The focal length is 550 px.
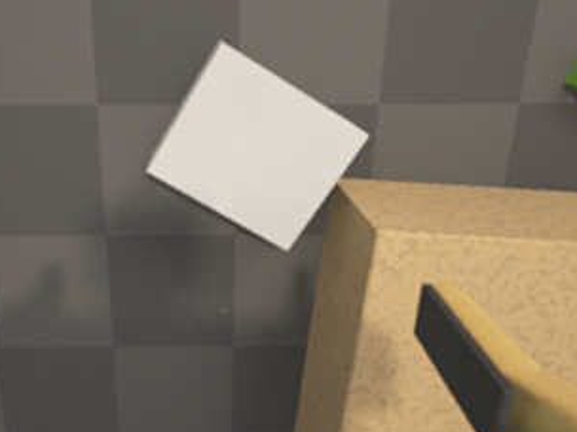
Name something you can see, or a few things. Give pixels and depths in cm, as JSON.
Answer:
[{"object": "block", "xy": [255, 146], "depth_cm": 18.8}]

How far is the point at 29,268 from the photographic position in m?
0.216

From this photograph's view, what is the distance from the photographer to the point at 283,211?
0.650 feet

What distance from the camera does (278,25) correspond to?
200mm

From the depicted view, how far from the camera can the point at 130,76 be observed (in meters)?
0.197

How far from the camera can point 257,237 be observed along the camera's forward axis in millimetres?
228
